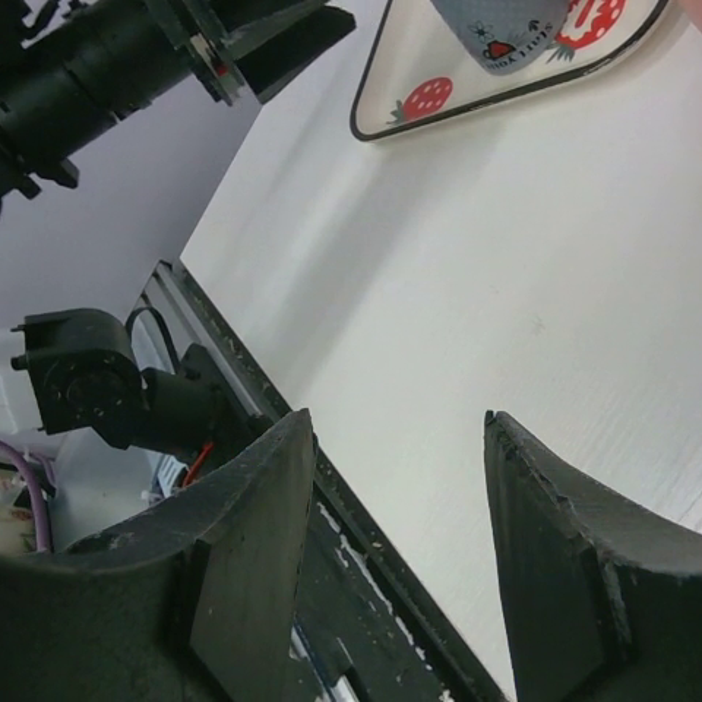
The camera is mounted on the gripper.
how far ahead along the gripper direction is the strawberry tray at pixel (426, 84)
approx. 369 mm
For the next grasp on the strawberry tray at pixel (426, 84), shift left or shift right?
right
